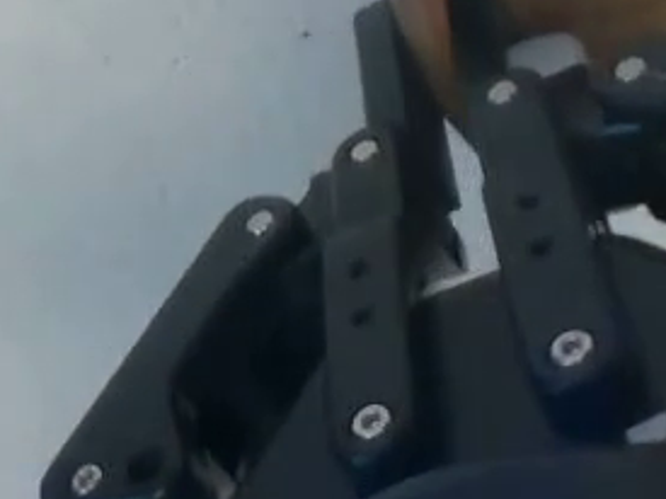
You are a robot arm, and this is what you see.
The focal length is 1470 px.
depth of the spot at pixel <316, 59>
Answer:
roughly 37.2 cm
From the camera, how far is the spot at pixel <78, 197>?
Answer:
roughly 42.9 cm
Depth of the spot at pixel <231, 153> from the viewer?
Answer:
roughly 40.3 cm
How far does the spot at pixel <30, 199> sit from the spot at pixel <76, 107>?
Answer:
roughly 4.5 cm
